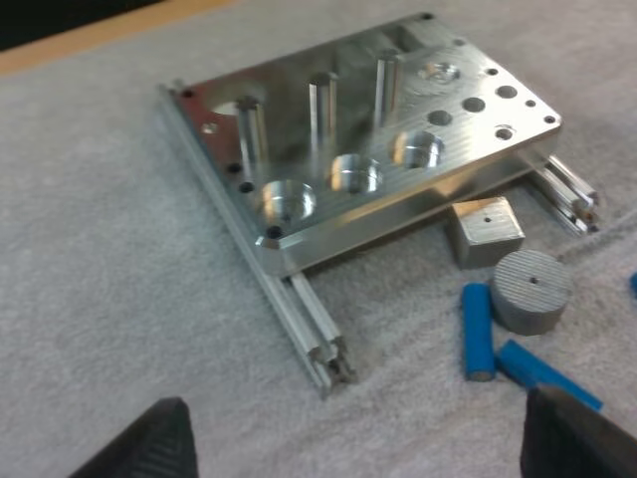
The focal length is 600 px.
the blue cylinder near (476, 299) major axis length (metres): 0.066
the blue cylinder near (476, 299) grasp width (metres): 0.017
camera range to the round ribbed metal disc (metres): 0.392
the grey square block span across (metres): 0.050
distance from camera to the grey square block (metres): 0.420
